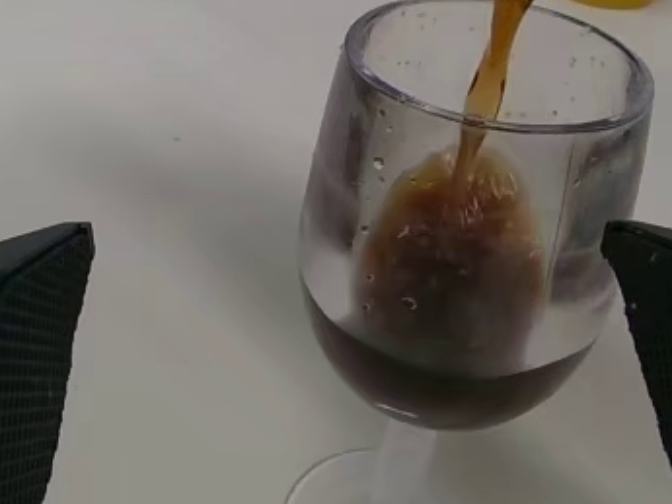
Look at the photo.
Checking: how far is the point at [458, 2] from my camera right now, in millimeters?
164

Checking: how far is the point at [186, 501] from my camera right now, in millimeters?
258

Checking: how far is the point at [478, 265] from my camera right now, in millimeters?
152

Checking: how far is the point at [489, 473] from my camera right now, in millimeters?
278

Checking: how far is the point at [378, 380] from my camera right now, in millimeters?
171

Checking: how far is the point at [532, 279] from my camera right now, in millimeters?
154

